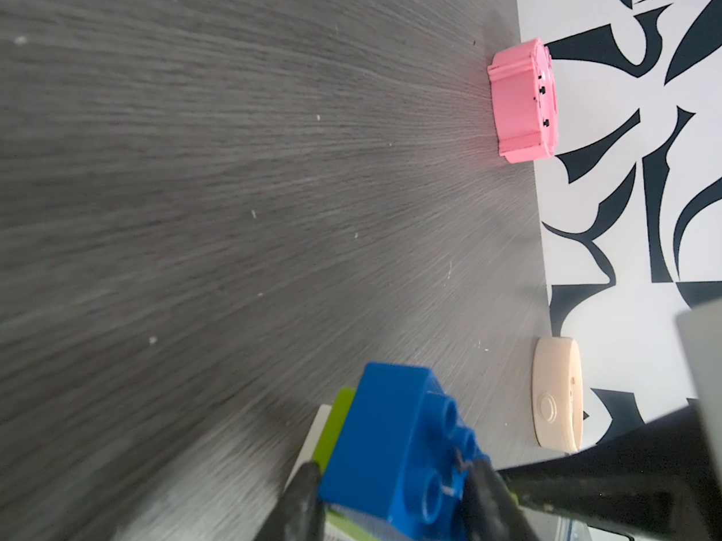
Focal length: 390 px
Input: What is the depth value of the blue brick at 393,449, in inches? A rough figure will do.
Output: Roughly 3 in.
Input: In the actual world, the blue brick at 393,449 is how far from the surface at 166,176, in inches? A rough figure will do.
Output: Roughly 3 in.
Input: Estimate, in the real 3D scene, the distance from the surface at 463,174 to the surface at 688,290. In inches, please. A rough figure will do.
Output: Roughly 17 in.
Input: Give me the depth of the surface at 463,174. In inches, please. A rough figure will do.
Output: Roughly 11 in.
Input: How far does the surface at 688,290 lie from the point of view of this shot, in inches? A rough figure will do.
Output: Roughly 19 in.
Input: Does the camera see the surface at 10,134 from a shorter distance than the surface at 504,263? Answer yes or no.
Output: Yes.
Input: Tell me how far into the scene the surface at 166,176 sits, measured from the camera. In inches, please. A rough figure will do.
Output: Roughly 4 in.
Input: How far does the camera sit from the surface at 653,200, in inches? A rough figure will do.
Output: Roughly 19 in.
